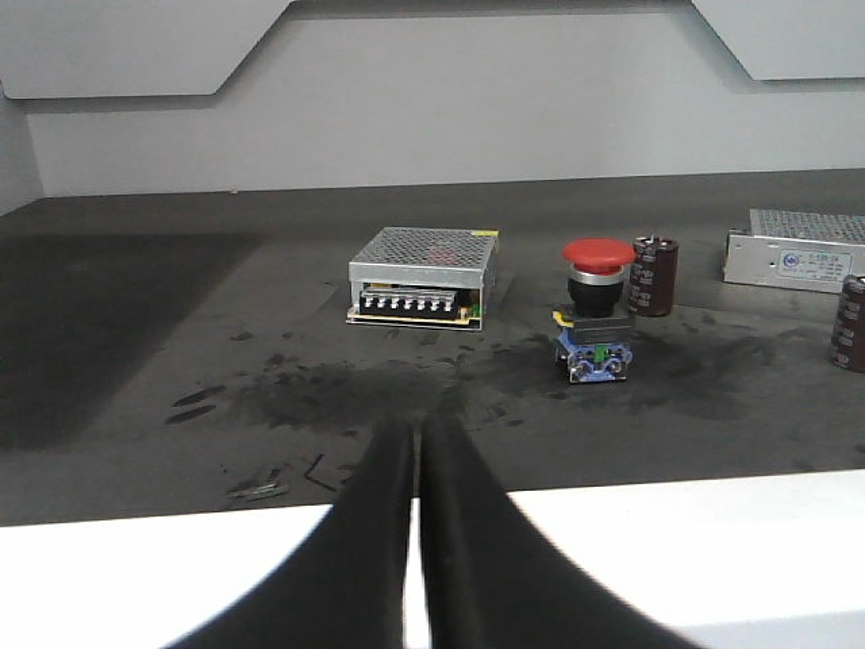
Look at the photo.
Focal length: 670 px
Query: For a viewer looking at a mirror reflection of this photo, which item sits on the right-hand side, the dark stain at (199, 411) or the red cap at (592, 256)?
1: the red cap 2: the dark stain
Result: 2
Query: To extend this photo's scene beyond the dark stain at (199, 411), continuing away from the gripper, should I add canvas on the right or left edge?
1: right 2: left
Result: 2
